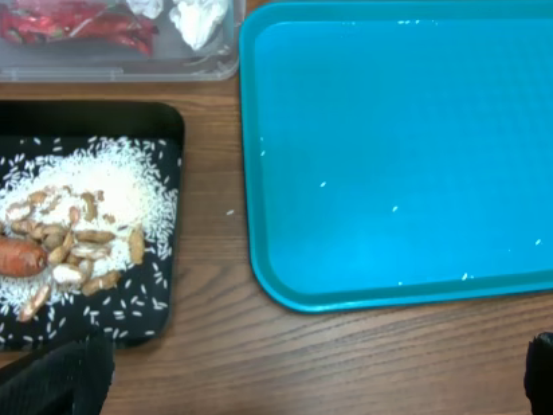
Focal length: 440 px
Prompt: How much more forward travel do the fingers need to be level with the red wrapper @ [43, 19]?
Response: 0.289 metres in the pointing direction.

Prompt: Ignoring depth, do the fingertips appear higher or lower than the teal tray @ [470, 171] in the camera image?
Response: In the camera image, the fingertips appear lower than the teal tray @ [470, 171].

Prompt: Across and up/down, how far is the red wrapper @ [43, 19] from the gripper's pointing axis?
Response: Move 0.214 metres to the left and 0.047 metres up.

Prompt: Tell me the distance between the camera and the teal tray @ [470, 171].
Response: Roughly 0.394 metres from the viewpoint.

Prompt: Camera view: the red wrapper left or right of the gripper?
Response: Looks like left.

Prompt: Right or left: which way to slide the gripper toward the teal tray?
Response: Right for the teal tray.

